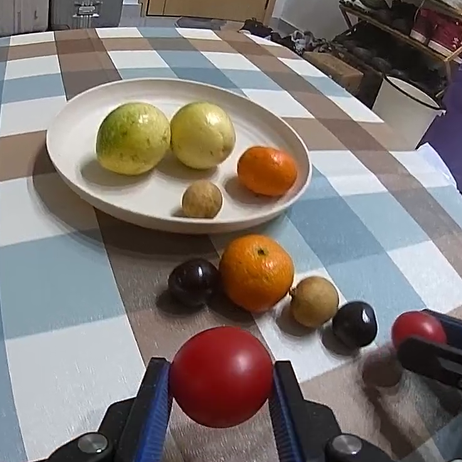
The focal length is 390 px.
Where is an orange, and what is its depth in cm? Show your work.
Position in the image: (256, 269)
Edges: (223, 252), (287, 292)
Size in the image = √((287 − 223)² + (292 − 252)²) = 75 px
Actual size ≈ 3.8 cm
Distance = focal length × actual size ÷ size in the image = 390 × 3.8 ÷ 75 = 19.8 cm
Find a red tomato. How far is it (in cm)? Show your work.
Position in the image: (222, 371)
Edges: (185, 413), (258, 340)
Size in the image = √((258 − 185)² + (413 − 340)²) = 103 px
Actual size ≈ 3.0 cm
Distance = focal length × actual size ÷ size in the image = 390 × 3.0 ÷ 103 = 11.4 cm
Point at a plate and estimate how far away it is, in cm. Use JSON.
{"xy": [159, 184], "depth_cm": 25.9}
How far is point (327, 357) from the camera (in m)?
0.203
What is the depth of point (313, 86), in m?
0.475
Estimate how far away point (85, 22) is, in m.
1.428
